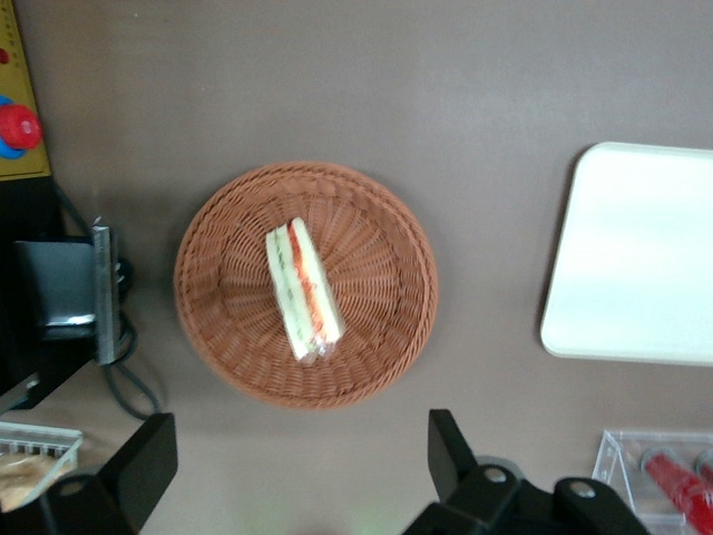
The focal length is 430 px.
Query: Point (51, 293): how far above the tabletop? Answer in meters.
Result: About 0.073 m.
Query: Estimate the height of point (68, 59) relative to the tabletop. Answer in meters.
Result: About 0.000 m.
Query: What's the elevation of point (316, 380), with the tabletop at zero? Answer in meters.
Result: About 0.026 m.
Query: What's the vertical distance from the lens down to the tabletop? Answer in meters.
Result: About 0.507 m.
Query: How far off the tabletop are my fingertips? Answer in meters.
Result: About 0.365 m.
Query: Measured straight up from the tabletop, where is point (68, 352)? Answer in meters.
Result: About 0.062 m.
